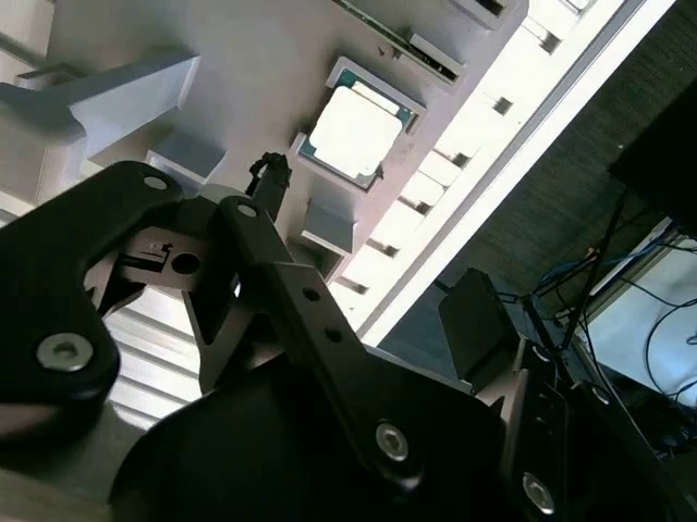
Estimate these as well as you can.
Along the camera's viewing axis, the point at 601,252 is 109 centimetres out.
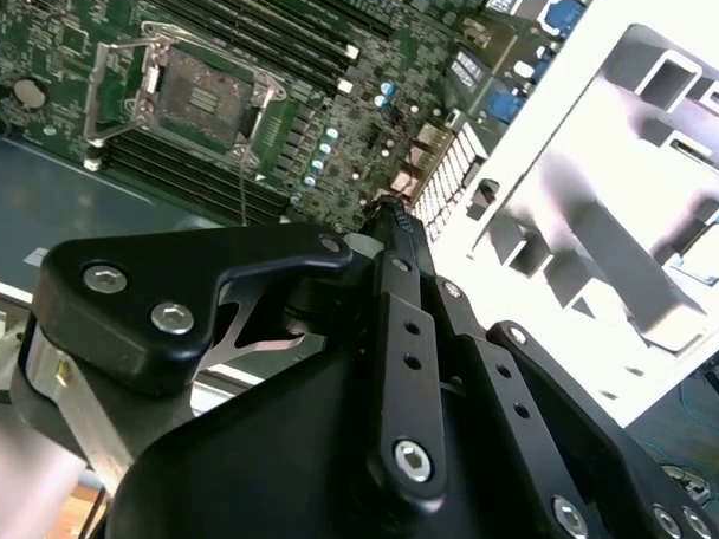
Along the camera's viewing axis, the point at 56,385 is 8 centimetres out.
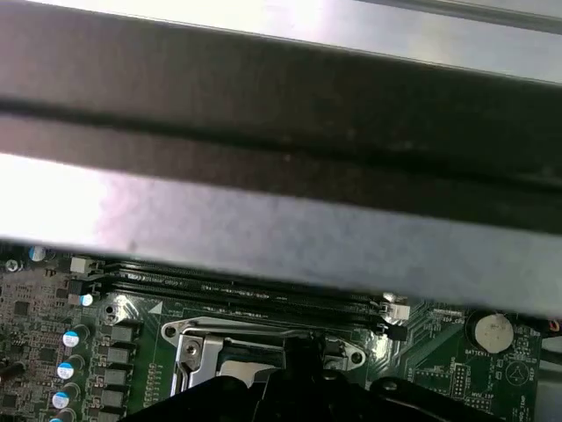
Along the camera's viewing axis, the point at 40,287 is 17 centimetres out.
